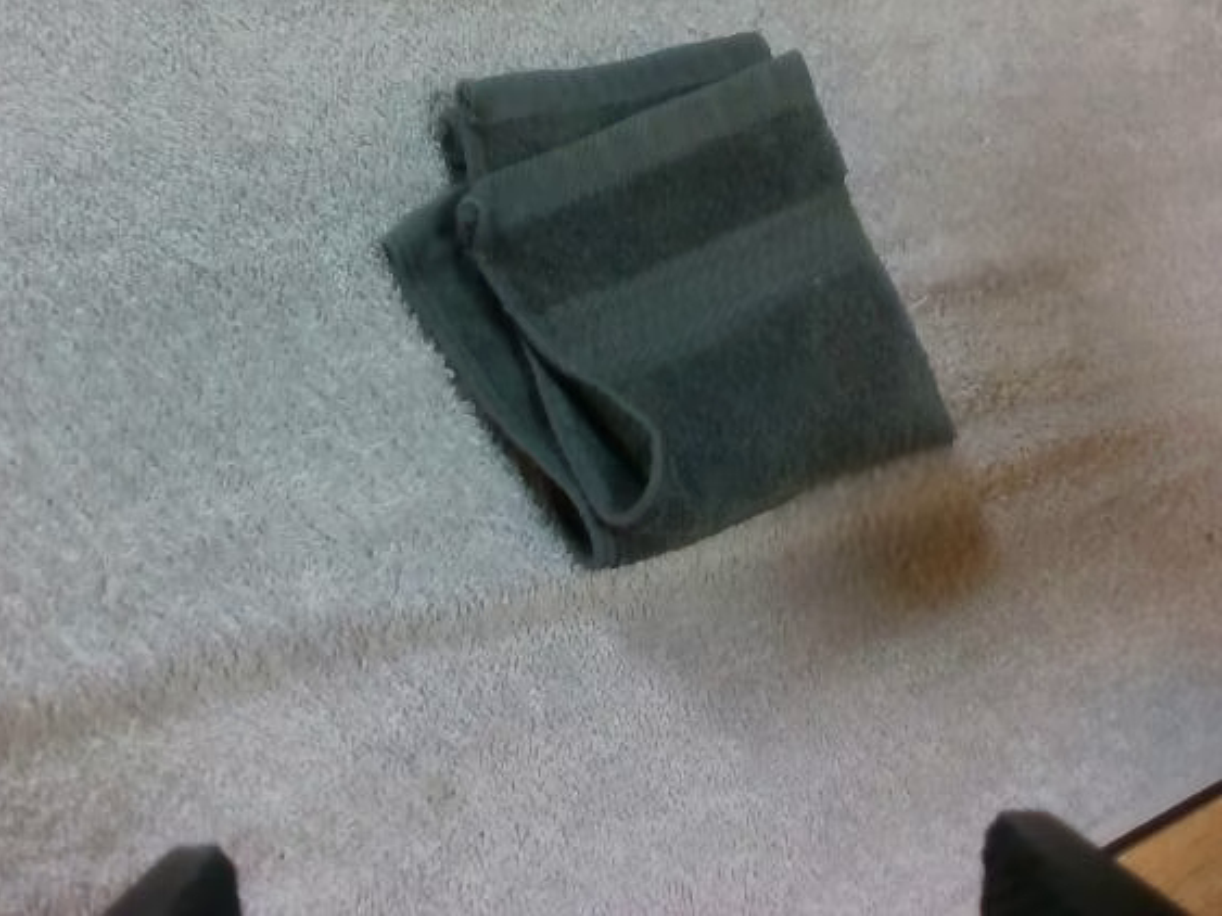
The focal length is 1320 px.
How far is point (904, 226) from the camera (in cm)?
46.7
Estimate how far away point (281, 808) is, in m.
0.321
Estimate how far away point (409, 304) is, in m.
0.371
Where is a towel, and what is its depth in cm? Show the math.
Location: (645, 276)
Endpoints: (562, 72), (741, 520)
Apparent span = sqrt((741 - 562)^2 + (520 - 72)^2) = 482 px
True span: about 14.6 cm
Distance = focal length * true span / apparent span = 1320 * 14.6 / 482 = 40.0 cm
